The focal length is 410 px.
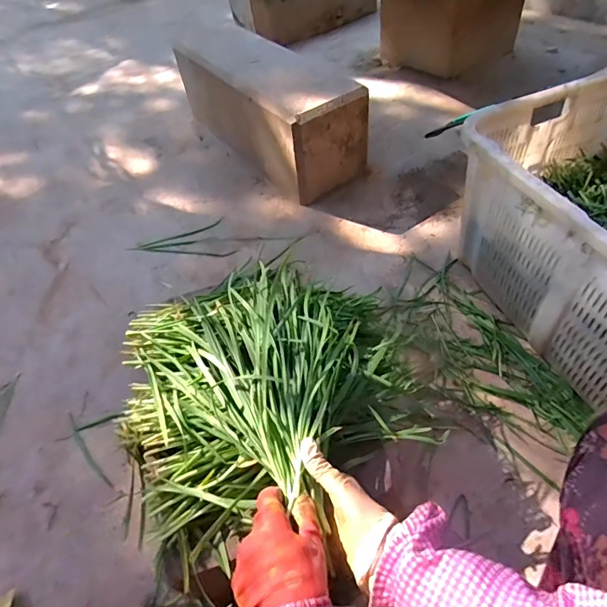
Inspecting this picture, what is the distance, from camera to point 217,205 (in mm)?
1169

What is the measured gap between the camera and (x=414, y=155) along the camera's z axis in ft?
3.99

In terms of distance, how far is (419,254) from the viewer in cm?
98.5

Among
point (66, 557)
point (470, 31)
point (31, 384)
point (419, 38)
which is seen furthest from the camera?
point (419, 38)

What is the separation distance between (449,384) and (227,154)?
98.4 centimetres

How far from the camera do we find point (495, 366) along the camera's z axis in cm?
80.4

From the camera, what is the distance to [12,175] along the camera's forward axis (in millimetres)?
1337

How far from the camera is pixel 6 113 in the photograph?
1.57m

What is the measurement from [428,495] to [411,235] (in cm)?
59.2

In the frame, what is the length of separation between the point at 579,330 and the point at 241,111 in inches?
38.28

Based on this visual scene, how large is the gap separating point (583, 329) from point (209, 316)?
58.1cm

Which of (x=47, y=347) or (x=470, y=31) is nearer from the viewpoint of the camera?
(x=47, y=347)

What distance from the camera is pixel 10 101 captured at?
1.63m

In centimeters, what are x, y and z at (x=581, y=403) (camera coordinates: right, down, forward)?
(48.5, 16.9, 73.2)

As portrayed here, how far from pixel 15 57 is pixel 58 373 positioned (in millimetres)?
1896

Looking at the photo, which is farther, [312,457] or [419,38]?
[419,38]

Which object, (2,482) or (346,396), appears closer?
(346,396)

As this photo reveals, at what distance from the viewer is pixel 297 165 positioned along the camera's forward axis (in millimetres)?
1029

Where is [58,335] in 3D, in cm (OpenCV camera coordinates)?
(-56.5, 6.8, 95.5)

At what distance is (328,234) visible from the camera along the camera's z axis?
1064 mm

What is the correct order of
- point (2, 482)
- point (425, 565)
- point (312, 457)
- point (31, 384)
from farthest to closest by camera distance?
point (31, 384) → point (2, 482) → point (312, 457) → point (425, 565)

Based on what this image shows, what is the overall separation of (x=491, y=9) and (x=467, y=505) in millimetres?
1310

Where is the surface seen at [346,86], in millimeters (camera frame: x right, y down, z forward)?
(108, -555, 993)
